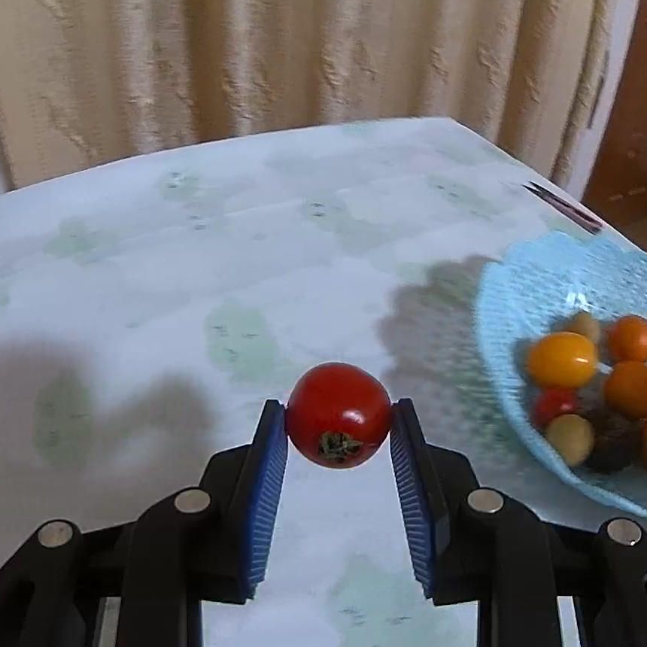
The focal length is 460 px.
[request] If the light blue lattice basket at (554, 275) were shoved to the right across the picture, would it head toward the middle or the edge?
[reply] The edge
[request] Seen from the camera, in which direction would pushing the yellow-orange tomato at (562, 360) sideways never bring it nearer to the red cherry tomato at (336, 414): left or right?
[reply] Right
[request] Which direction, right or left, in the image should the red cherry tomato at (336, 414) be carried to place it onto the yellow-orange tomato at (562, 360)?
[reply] Right
